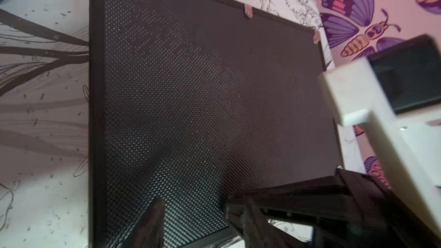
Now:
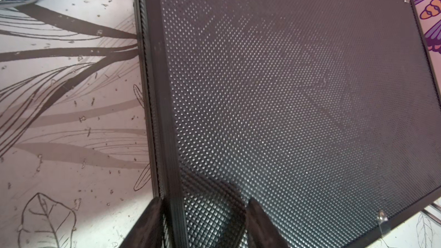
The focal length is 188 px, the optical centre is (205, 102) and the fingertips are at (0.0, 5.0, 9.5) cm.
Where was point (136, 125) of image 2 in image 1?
[81, 119]
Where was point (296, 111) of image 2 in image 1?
[212, 116]
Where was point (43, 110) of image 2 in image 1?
out of view
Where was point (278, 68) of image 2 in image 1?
[200, 83]
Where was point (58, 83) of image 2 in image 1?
[10, 77]
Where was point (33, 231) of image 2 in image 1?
out of view
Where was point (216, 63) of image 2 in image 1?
[147, 74]
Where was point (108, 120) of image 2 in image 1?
[55, 113]
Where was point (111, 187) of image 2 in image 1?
[51, 172]
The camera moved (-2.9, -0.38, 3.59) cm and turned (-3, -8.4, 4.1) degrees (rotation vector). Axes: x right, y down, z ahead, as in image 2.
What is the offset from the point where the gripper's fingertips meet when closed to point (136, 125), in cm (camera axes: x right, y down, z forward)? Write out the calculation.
In image 1: (81, 119)
Lens distortion: small
Without the rotation = (81, 119) rotated by (3, 8.4, -4.1) degrees = (119, 115)
Disparity in x = 119 - 136 = -17 px
Pixels from centre = 119 - 205 = -86 px
Depth = (focal length × move right - pixels from centre × move ahead) / disparity = (188 × (-2.9) - (-86) × 3.59) / (-17) = (-545.2 - (-308.74)) / (-17) = -236.46 / (-17) = 13.9 cm
Right of the camera = (x - centre x) × depth / focal length = (136 - 205) × 13.9 / 188 = -5.1 cm
Down from the camera = (y - centre y) × depth / focal length = (125 - 102) × 13.9 / 188 = 1.7 cm
From the fingertips = (right, down, depth) - fingertips = (-5.1, 1.7, 13.9) - (0.0, 5.0, 9.5) = (-5.1, -3.3, 4.4) cm
Would the fingertips close on that exact spot? no
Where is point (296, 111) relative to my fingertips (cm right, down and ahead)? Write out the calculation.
In image 1: (212, 116)
Lens distortion: small
Without the rotation = (212, 116) rotated by (3, 8.4, -4.1) degrees = (241, 105)
Disparity in x = 241 - 296 = -55 px
Pixels from centre = 241 - 205 = 36 px
Depth = (focal length × move right - pixels from centre × move ahead) / disparity = (188 × (-2.9) - 36 × 3.59) / (-55) = (-545.2 - 129.24) / (-55) = -674.44 / (-55) = 12.3 cm
Right of the camera = (x - centre x) × depth / focal length = (296 - 205) × 12.3 / 188 = 6.0 cm
Down from the camera = (y - centre y) × depth / focal length = (111 - 102) × 12.3 / 188 = 0.6 cm
From the fingertips = (right, down, depth) - fingertips = (6.0, 0.6, 12.3) - (0.0, 5.0, 9.5) = (6.0, -4.4, 2.8) cm
Would the fingertips close on that exact spot? no
